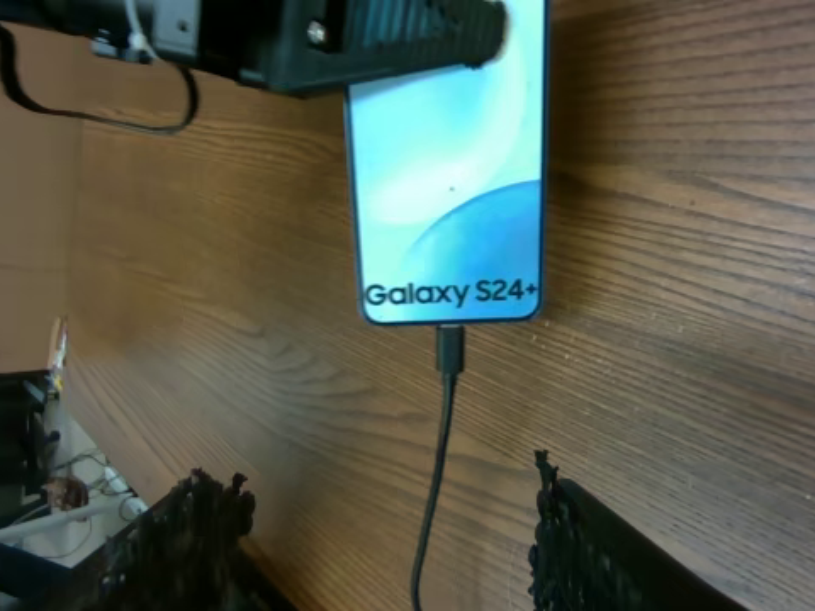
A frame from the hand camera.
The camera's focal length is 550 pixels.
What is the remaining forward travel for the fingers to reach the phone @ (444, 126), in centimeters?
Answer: 14.5
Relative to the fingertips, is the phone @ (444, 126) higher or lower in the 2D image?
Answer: higher
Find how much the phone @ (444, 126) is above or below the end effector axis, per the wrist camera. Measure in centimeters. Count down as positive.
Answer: -4.5
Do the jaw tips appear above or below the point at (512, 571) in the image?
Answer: above
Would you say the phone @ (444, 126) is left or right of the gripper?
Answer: right
